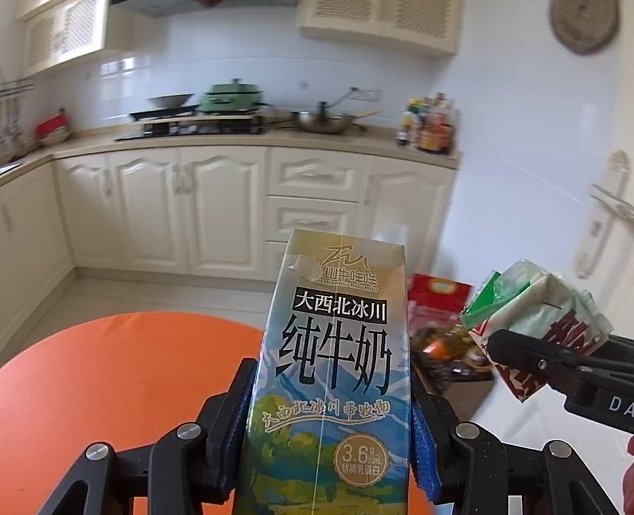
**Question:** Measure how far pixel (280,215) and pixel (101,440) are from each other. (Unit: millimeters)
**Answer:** 1226 millimeters.

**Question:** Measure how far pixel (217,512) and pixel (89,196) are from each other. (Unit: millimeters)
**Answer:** 1610 millimeters.

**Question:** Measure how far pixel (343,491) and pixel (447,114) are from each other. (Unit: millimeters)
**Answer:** 1503 millimeters.

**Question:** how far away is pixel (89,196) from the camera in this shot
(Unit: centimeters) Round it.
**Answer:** 133 centimeters.

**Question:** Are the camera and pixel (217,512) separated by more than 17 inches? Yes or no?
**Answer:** No.

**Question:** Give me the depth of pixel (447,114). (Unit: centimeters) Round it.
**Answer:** 129 centimeters.

